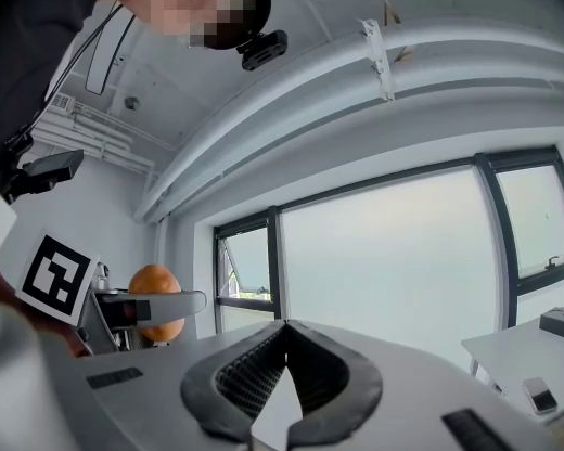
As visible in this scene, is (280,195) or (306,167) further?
(280,195)

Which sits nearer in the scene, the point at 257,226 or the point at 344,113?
the point at 344,113

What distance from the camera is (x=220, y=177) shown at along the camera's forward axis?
1363 mm

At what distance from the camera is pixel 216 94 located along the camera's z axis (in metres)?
1.587

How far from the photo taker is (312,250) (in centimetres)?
127.2

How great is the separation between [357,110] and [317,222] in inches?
32.74

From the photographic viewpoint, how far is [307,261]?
1.280 meters

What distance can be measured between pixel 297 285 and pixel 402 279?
78.6cm

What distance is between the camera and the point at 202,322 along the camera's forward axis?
1.490m

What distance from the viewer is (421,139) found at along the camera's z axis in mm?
660

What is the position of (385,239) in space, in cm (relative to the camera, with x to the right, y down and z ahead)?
(70.0, 8.5, 99.5)

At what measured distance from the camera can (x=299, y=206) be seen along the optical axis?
1.369m

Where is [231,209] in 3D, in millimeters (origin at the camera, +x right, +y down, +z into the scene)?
(-454, -144, 1445)

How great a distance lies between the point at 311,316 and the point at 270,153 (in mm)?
1270

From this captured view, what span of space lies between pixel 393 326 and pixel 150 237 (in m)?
2.996

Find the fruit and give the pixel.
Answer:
[156, 280]

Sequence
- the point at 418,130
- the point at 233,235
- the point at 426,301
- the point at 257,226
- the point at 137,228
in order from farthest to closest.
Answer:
1. the point at 137,228
2. the point at 233,235
3. the point at 257,226
4. the point at 426,301
5. the point at 418,130

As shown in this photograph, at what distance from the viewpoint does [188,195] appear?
1452mm
